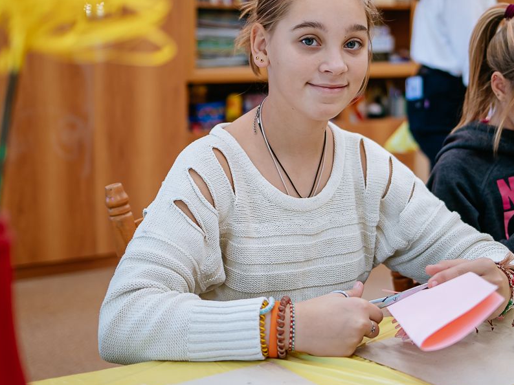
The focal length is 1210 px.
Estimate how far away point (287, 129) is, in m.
1.594
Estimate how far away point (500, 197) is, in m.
1.911
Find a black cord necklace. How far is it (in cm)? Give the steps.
Location: (282, 167)
Edges: (256, 114), (317, 186)
Size in pixels = √((317 - 256)² + (186 - 114)²) = 94 px
True size ≈ 12.4 cm
Distance from the camera = focal length · true size / size in pixels = 1210 · 12.4 / 94 = 159.6 cm
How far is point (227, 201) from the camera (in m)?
1.519
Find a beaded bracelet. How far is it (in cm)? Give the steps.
Location: (282, 329)
Edges: (281, 358), (283, 296)
Size in pixels = √((283 - 281)² + (358 - 296)²) = 62 px
True size ≈ 6.8 cm
Distance from the camera = focal length · true size / size in pixels = 1210 · 6.8 / 62 = 132.7 cm
